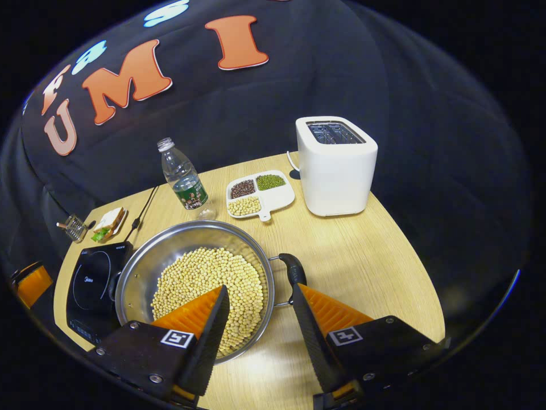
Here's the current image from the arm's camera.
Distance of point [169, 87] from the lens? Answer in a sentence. It's 395mm away.
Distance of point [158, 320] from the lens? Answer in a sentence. It's 73mm away.
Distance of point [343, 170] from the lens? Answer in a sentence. It's 259mm away.
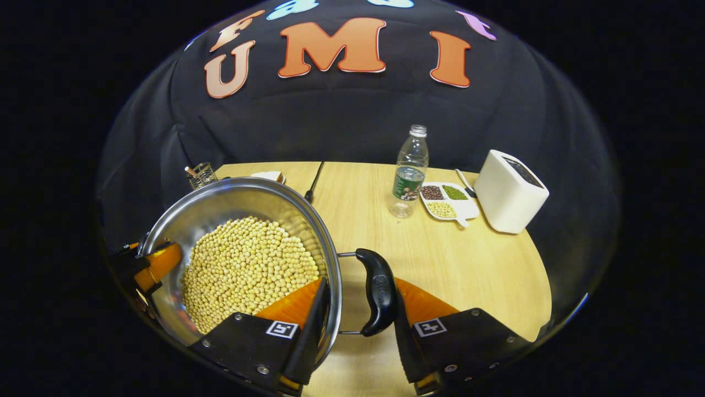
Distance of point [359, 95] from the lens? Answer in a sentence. It's 481mm away.
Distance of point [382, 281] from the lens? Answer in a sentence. It's 116mm away.
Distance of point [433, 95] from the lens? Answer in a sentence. It's 452mm away.
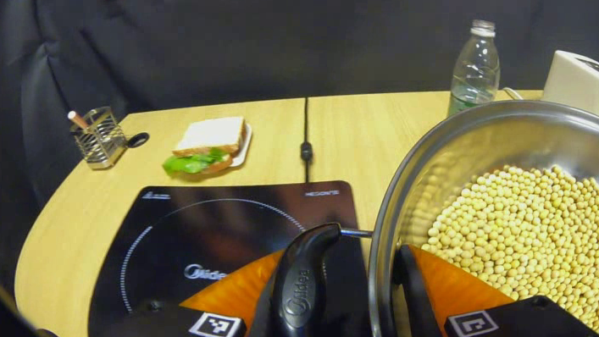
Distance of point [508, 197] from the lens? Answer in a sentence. It's 172mm away.
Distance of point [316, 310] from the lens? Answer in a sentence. It's 88mm away.
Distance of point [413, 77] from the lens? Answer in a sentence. It's 550mm away.
